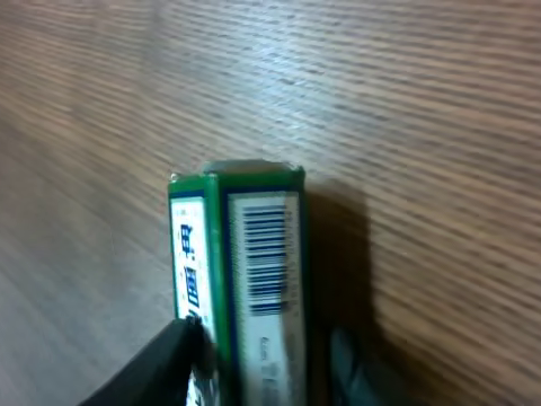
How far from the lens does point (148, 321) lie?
0.140m

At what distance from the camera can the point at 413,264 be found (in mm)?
92

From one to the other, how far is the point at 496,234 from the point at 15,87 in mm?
227

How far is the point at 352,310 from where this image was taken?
0.100 metres

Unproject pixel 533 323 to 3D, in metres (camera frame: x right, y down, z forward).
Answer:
(0.056, 0.026, 0.080)

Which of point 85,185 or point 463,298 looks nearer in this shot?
point 463,298

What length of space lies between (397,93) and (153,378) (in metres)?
0.084

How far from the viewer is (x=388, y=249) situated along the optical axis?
95 mm

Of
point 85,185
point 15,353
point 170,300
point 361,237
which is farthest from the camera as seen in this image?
point 15,353

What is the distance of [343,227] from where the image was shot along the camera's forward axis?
10.0cm

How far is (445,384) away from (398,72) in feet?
0.252

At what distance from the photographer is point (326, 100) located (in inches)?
4.03

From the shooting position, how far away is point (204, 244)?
0.077m

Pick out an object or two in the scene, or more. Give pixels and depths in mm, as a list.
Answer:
- green box (241, 283): 75 mm

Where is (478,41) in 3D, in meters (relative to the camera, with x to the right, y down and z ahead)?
(0.047, -0.037, 0.084)

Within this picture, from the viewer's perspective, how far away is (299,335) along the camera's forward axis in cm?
7.9

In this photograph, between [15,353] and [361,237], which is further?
[15,353]

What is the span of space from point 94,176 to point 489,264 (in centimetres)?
14.8
